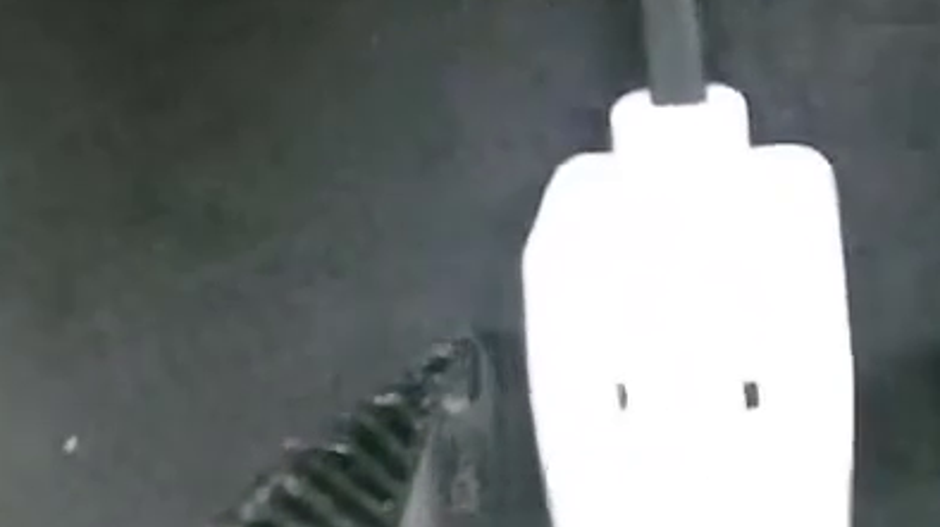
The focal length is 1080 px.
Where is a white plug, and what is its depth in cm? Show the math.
Pixel: (683, 270)
Edge pixels: (543, 462), (853, 437)
Apparent size = √((853 − 543)² + (462 − 437)²) = 311 px
Physical size ≈ 2.9 cm
Depth = focal length × physical size ÷ apparent size = 1080 × 2.9 ÷ 311 = 10.1 cm
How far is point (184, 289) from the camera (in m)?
0.123
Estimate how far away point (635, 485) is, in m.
0.100
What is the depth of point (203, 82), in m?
0.110
